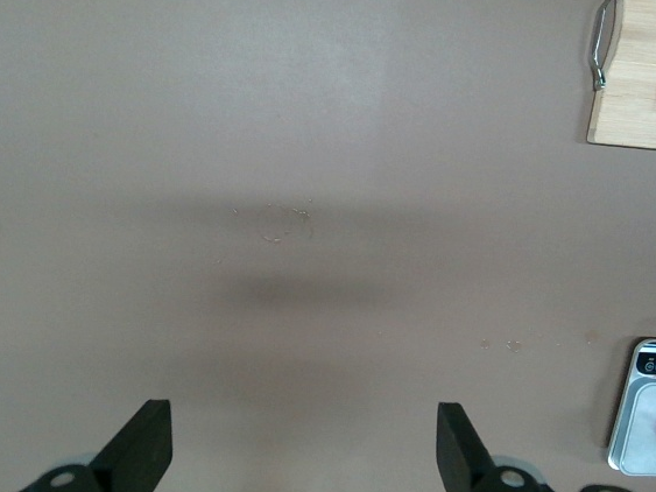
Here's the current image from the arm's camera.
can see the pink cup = No.
